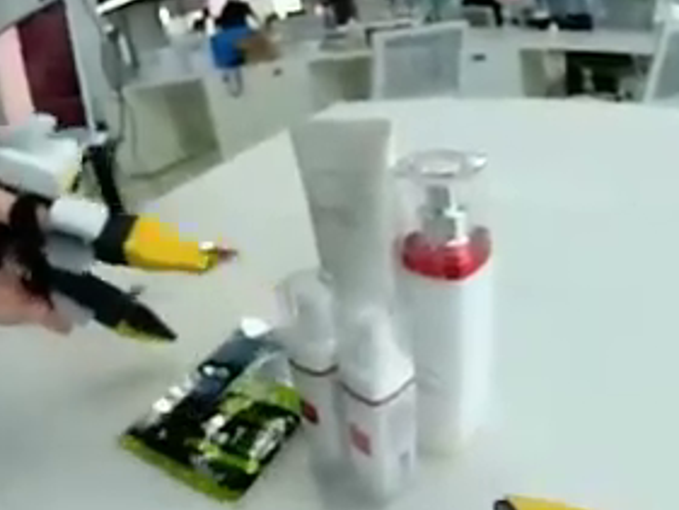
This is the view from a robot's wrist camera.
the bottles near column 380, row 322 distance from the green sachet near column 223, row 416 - 6.4 inches
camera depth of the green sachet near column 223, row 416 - 12.6 inches
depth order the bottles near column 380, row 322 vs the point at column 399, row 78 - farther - The point at column 399, row 78
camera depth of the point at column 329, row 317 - 8.9 inches
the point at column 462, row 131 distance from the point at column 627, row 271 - 20.7 inches
